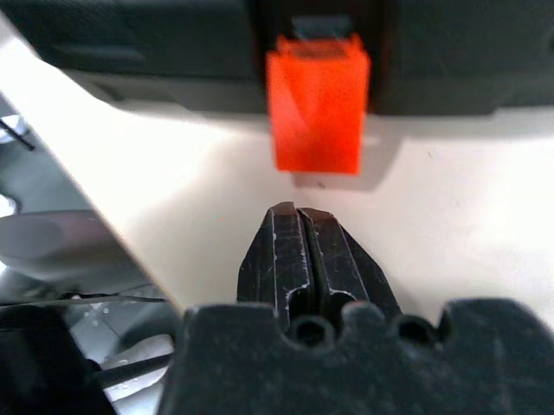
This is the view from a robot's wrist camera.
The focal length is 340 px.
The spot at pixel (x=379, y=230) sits 11.0 centimeters from the camera.
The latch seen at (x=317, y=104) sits 8.5 centimeters from the camera.
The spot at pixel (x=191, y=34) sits 8.9 centimeters from the camera.
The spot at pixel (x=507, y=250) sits 10.0 centimeters from the camera.
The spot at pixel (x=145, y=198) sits 13.8 centimeters from the camera.
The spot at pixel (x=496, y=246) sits 10.1 centimeters from the camera.
